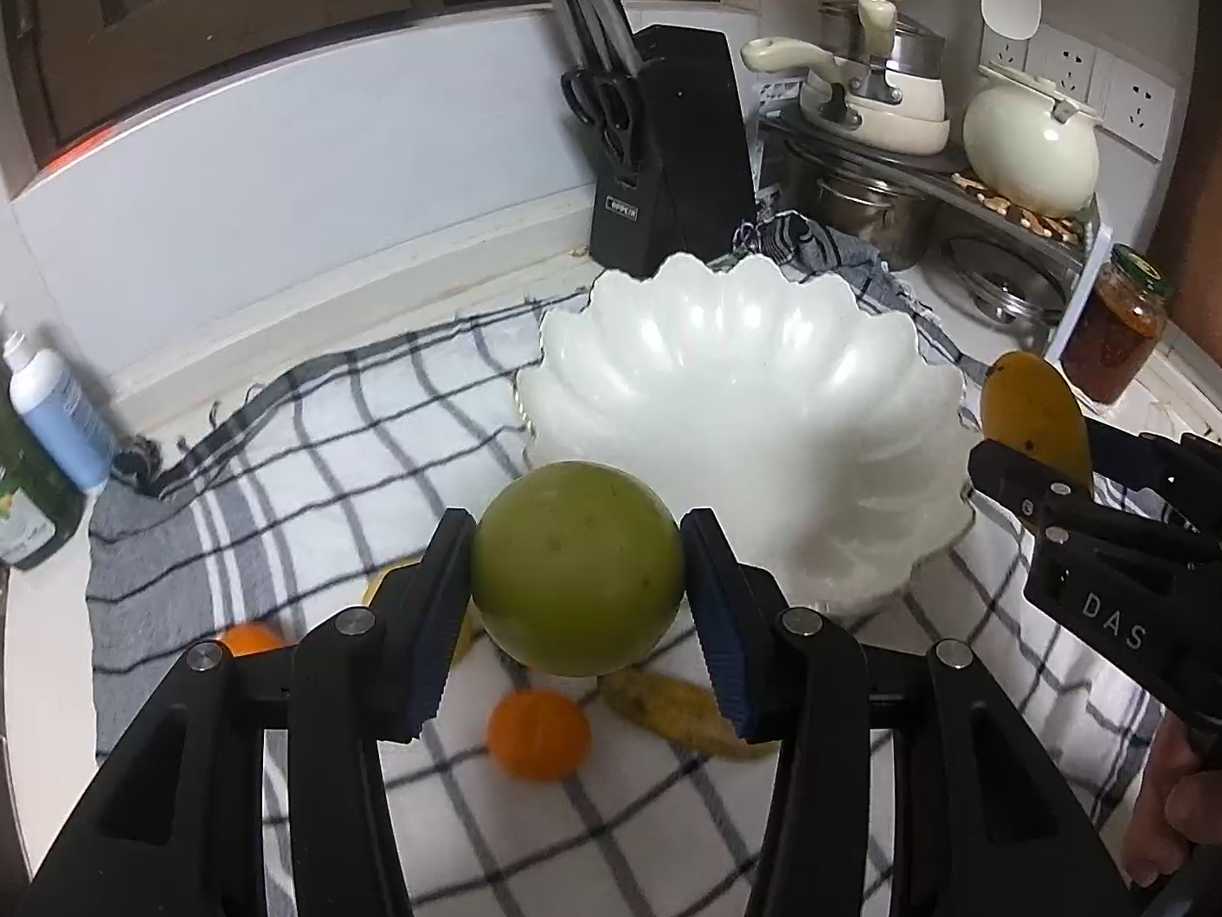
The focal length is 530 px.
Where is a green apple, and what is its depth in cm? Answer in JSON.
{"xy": [575, 549], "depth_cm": 9.2}
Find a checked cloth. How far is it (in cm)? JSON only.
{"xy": [331, 479], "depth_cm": 33.7}
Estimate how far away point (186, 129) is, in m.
0.286
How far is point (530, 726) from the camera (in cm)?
19.2
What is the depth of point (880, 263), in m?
0.483
